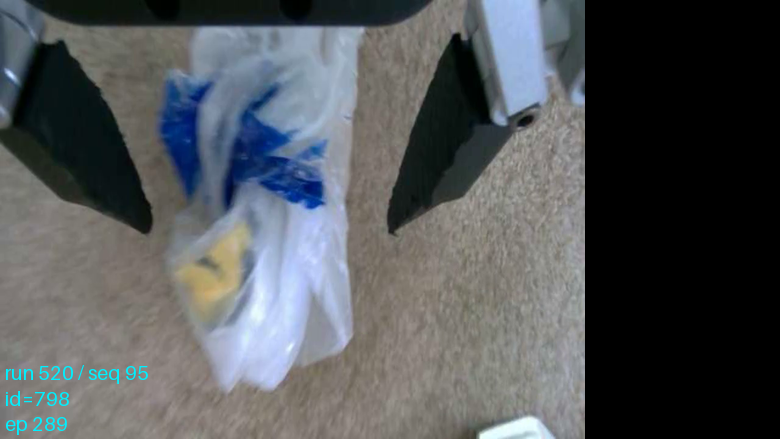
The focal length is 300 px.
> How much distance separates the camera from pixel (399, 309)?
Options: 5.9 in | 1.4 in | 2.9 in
5.9 in
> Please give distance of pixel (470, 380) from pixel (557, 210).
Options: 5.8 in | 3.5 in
3.5 in
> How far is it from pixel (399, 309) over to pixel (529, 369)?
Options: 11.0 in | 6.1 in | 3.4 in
3.4 in
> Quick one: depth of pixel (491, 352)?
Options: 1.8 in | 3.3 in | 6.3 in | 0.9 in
6.3 in
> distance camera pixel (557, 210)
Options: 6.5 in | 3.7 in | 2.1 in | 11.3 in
6.5 in
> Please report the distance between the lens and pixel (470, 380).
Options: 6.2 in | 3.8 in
6.2 in
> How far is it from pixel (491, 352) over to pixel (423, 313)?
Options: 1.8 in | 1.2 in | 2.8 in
1.8 in
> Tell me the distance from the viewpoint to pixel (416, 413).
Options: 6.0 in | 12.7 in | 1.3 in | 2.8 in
6.0 in
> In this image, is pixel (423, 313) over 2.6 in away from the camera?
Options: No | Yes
Yes
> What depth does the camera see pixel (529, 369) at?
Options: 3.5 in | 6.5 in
6.5 in
